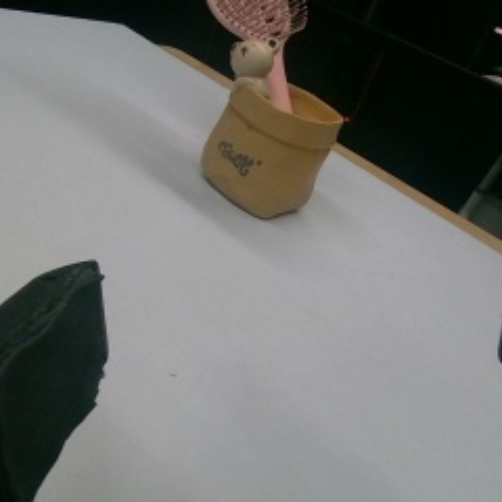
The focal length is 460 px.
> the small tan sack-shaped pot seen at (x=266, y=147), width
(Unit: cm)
roughly 7.6 centimetres
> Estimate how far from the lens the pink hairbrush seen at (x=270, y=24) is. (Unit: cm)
roughly 31.2 centimetres
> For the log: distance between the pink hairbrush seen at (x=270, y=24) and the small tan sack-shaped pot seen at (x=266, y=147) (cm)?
roughly 9.2 centimetres
